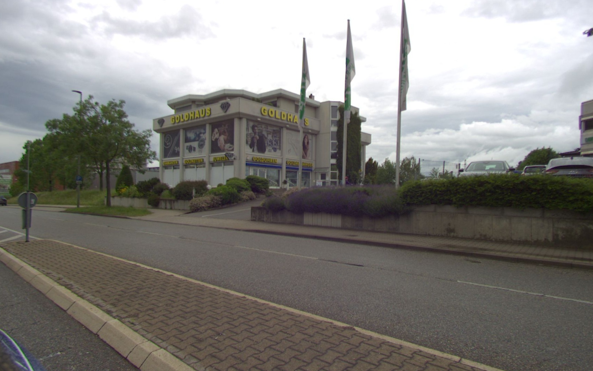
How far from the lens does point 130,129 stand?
27.6 metres

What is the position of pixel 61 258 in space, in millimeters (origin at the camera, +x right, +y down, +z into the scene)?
(-4686, 1421, 6871)

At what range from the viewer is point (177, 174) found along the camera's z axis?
4271 centimetres

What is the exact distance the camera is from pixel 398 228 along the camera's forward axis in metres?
12.3

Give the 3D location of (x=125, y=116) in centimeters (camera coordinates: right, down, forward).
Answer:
(-1321, -521, 2660)

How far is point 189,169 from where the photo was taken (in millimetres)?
47417

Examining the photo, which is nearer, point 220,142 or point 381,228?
point 381,228

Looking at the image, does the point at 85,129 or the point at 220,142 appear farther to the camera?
the point at 220,142

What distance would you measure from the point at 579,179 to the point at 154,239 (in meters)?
13.5

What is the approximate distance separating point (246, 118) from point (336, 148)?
15.2 metres

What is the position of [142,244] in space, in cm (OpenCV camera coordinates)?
(-431, 161, 963)

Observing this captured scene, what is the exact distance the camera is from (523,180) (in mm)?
9859

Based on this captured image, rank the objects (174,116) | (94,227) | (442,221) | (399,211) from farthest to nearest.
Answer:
(174,116) > (94,227) > (399,211) > (442,221)

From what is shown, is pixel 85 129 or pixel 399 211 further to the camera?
pixel 85 129

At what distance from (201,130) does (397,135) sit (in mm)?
30019

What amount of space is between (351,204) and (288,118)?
27602mm

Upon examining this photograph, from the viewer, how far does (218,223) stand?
1700 centimetres

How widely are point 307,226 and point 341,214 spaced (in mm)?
1704

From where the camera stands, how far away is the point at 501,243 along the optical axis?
9956mm

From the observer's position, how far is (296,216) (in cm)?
1543

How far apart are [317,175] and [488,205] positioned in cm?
3407

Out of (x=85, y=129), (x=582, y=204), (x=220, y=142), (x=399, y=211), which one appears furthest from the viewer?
(x=220, y=142)

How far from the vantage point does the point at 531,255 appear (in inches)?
325
